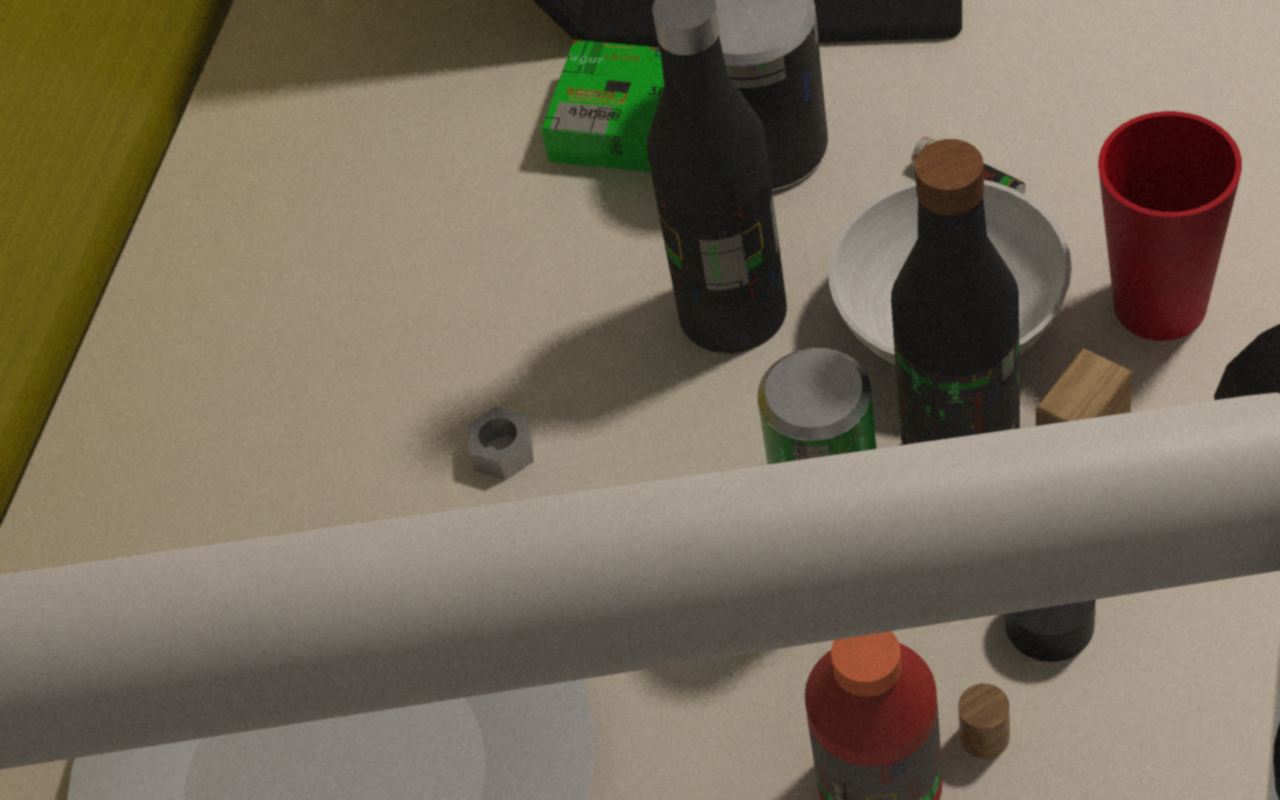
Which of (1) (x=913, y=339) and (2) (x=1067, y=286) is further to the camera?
(2) (x=1067, y=286)

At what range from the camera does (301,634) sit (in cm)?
68.9

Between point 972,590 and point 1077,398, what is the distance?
49.6cm

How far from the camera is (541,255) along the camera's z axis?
4.479ft

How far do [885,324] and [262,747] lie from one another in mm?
397

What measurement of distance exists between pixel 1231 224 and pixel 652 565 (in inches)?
27.62

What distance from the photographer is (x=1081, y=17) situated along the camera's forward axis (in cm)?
142.0

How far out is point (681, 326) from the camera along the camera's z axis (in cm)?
131.9

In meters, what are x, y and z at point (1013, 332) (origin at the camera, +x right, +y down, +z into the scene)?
(0.175, -0.032, 1.132)

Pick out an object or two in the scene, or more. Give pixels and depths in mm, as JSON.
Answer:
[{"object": "cup", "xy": [1166, 245], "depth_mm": 1198}, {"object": "bottle", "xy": [874, 722], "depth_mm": 1052}]

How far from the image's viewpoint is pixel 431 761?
1.176m

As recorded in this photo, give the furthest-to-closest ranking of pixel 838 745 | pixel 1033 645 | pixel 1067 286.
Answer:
pixel 1067 286 > pixel 1033 645 > pixel 838 745

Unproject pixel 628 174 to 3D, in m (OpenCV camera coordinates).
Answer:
(-0.007, -0.130, 1.393)

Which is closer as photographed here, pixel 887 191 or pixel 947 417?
pixel 947 417

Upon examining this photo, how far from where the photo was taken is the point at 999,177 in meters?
1.331

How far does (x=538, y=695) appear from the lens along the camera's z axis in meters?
1.181

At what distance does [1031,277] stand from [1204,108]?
166 millimetres

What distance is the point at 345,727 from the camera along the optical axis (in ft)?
3.917
